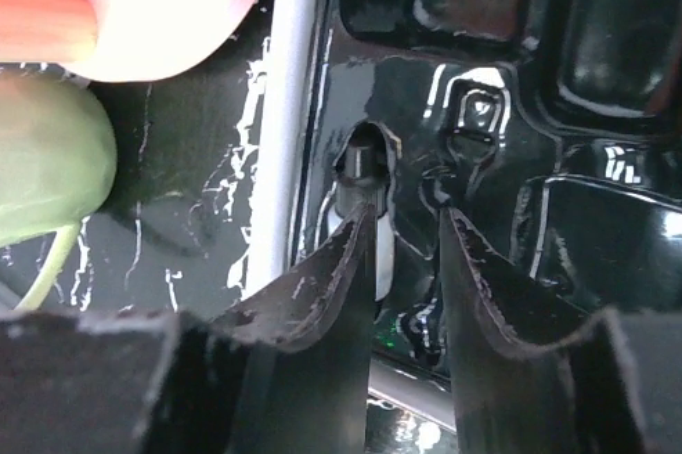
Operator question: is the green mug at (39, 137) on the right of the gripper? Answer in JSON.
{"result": false}
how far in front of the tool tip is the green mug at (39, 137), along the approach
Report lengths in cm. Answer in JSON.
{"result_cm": 8.3}
